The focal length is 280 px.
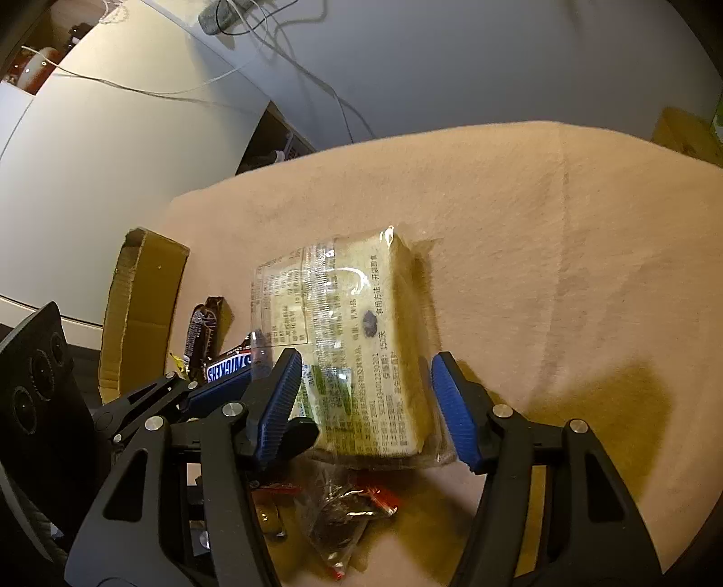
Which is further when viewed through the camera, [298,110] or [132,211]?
[298,110]

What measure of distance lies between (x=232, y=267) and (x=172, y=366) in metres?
0.15

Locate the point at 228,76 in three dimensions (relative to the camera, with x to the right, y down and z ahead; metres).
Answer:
(-0.313, -0.493, 0.458)

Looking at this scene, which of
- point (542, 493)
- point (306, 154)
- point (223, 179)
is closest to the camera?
point (542, 493)

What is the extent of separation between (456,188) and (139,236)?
40.0cm

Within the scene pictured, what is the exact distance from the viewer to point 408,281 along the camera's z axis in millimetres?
128

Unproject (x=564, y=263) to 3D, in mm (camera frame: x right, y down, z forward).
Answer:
(95, -11, 105)

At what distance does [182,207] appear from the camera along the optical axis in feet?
1.13

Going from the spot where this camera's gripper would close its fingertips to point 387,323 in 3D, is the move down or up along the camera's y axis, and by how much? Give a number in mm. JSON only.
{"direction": "up", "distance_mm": 21}

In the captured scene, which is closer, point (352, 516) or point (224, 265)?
point (352, 516)

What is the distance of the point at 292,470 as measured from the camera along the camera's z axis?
5.70 inches

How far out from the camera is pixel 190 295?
0.26 m

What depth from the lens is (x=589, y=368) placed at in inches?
3.48

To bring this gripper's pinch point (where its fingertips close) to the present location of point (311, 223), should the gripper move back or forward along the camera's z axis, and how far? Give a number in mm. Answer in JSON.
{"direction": "forward", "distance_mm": 62}

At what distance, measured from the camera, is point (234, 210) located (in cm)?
25.2

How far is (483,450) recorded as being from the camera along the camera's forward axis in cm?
6.2

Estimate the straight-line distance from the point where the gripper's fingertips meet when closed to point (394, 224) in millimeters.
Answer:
80

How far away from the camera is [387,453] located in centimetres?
10.2

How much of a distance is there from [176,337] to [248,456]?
0.871 feet

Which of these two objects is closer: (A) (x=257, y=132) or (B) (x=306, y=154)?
(A) (x=257, y=132)

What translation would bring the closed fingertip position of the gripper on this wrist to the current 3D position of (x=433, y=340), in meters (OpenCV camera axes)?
(0.034, -0.010, 0.002)

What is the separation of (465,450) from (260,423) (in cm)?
6.2

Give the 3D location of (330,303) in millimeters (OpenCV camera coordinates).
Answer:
(-14, 7, 125)

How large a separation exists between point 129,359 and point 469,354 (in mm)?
320

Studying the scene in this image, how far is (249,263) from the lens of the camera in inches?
8.52

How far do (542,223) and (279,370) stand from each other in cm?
13.7

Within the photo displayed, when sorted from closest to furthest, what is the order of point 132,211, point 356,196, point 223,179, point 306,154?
1. point 356,196
2. point 132,211
3. point 223,179
4. point 306,154
